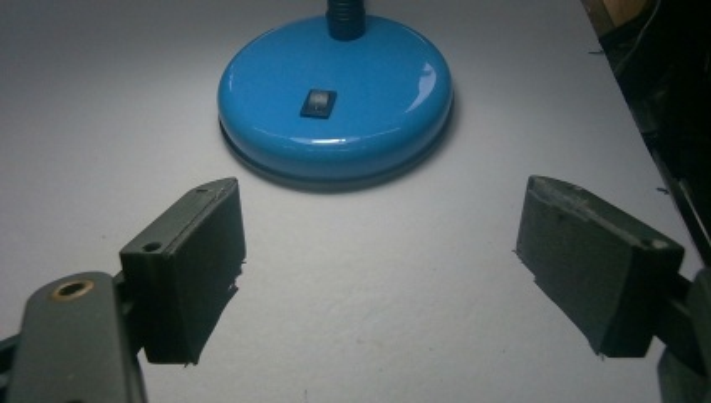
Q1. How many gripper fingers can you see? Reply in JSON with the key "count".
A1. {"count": 2}

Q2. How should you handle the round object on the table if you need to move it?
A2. Grip the neck gently, avoiding the switch.

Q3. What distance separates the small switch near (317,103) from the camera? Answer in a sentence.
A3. The distance between the camera and the small switch near (317,103) comes out to 19.2 cm.

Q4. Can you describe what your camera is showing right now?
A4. Two dark gripper fingers are open over a pale surface, with a glossy blue round base in front of them that has a small dark switch and a dark ribbed neck rising from it.

